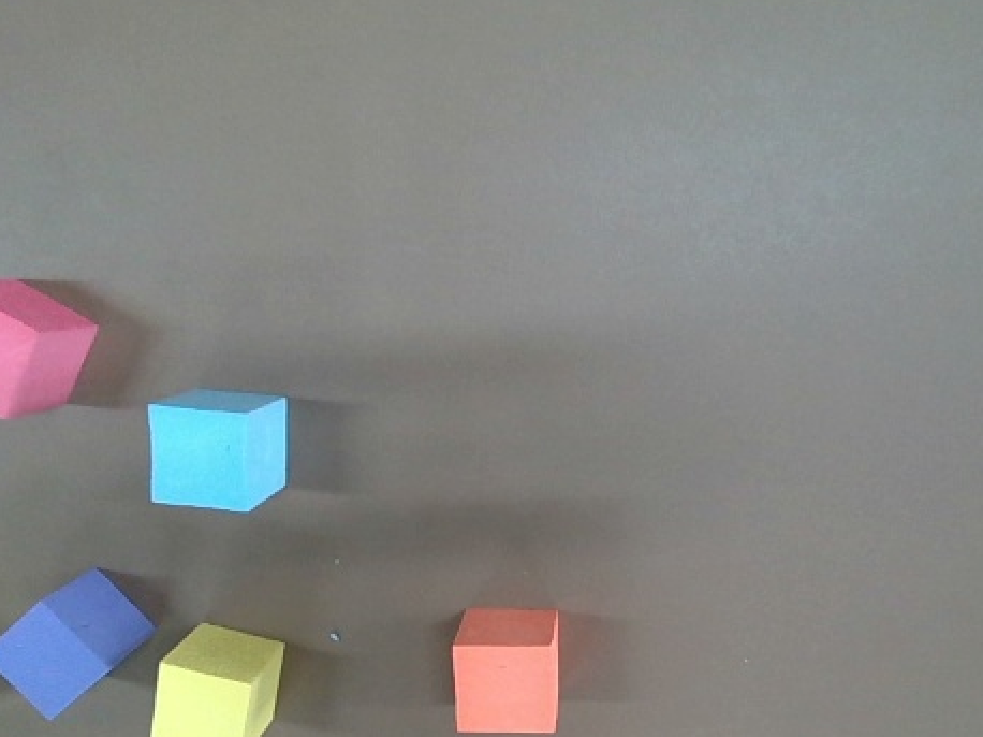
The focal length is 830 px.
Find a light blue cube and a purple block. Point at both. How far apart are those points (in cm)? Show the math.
Light blue cube: pixel (217, 439), depth: about 47.9 cm
Purple block: pixel (82, 628), depth: about 52.4 cm
Offset across the image: about 15.8 cm
Depth offset = 52.4 - 47.9 = 4.5 cm
Distance = sqrt(offset across the image^2 + depth offset^2) = sqrt(15.8^2 + 4.5^2) = 16.4 cm
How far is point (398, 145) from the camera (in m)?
0.485
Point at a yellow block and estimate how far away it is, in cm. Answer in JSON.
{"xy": [217, 682], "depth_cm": 52.0}
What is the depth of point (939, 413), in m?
0.512
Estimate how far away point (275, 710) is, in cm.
59.1
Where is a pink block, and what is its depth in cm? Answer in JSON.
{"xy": [3, 347], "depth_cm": 47.1}
